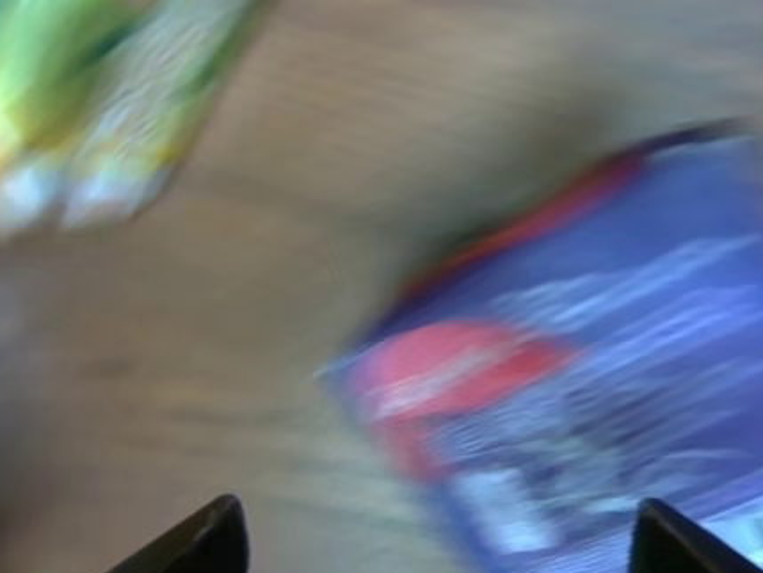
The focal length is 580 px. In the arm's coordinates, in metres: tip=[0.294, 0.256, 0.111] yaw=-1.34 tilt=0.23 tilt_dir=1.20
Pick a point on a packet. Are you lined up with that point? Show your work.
Packet: pixel (621, 362)
Spot straight below the gripper: (480, 384)
Offset right in the image ≈ 0.034 m
Offset up in the image ≈ 0.009 m
Image right, in the arm's axes = (cos(yaw), sin(yaw)) = (cos(-1.34), sin(-1.34)) = (0.229, -0.973)
Image up, in the arm's axes = (-sin(yaw), cos(yaw)) = (0.973, 0.229)
Move = offset right × image right + offset up × image up = 0.034 × (0.229, -0.973) + 0.009 × (0.973, 0.229) = (0.017, -0.031) m
New position = tip + move = (0.294, 0.256) + (0.017, -0.031) = (0.311, 0.225) m
Distance to move = √(0.017² + (-0.031)²) = 0.035 m
Lined up (within 0.02 m)? 0.035 ≥ 0.02, so no
